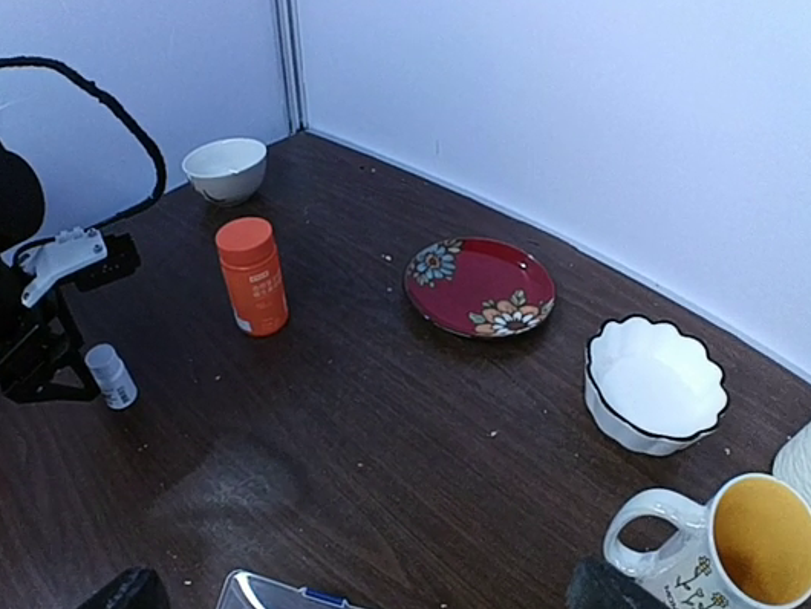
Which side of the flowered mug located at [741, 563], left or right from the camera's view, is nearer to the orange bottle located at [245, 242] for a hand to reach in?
Left
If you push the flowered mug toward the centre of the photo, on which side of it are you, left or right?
Right
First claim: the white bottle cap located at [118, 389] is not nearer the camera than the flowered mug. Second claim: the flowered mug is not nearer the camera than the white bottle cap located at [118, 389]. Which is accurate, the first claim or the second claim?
The first claim
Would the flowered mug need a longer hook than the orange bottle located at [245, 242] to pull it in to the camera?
No
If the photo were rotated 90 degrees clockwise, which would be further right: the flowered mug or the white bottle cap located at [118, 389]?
The white bottle cap
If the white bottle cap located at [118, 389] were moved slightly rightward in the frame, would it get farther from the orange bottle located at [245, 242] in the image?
No
